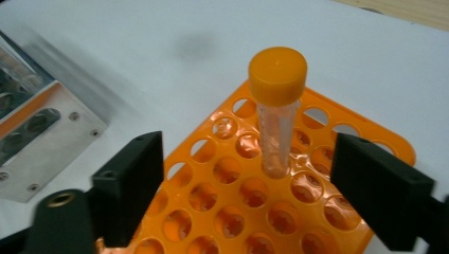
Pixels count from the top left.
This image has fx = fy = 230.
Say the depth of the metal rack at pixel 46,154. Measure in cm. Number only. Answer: 20.6
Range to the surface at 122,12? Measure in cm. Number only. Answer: 35.5
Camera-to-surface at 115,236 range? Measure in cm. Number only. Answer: 6.6
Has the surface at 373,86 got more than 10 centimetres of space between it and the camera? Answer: Yep
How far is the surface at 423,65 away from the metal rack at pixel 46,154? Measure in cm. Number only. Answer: 36.5
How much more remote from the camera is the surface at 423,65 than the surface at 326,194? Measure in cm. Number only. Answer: 9.0
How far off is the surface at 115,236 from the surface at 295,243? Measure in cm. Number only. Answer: 9.6
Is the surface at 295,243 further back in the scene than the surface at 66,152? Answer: Nope
